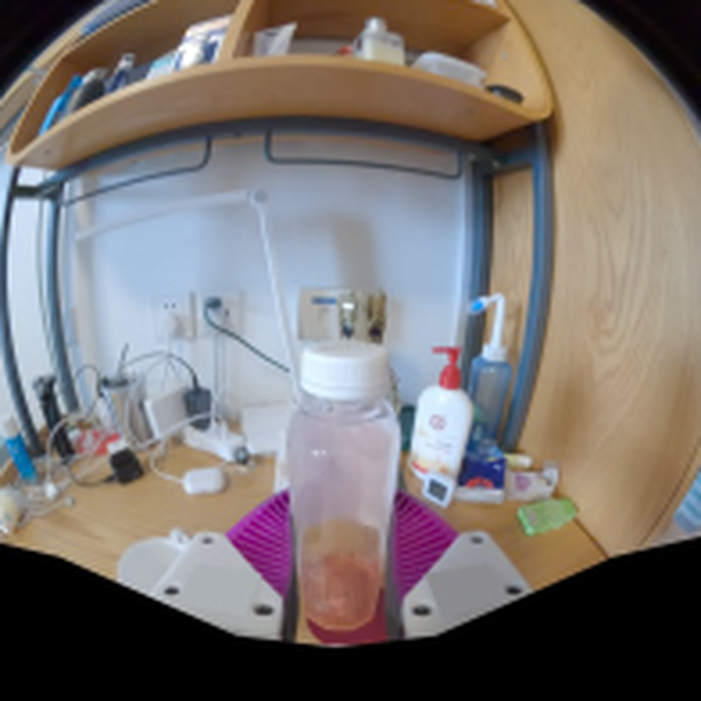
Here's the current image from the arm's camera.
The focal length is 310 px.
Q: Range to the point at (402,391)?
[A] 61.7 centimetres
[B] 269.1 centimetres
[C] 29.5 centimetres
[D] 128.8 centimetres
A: [A]
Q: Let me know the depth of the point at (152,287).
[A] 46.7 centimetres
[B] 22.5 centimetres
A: [A]
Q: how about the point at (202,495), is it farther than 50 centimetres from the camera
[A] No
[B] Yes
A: [A]
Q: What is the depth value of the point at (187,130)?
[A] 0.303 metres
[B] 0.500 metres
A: [A]
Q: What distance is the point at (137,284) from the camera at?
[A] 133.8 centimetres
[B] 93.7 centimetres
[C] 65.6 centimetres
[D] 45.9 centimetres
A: [D]
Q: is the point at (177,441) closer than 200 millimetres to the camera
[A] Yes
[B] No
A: [B]
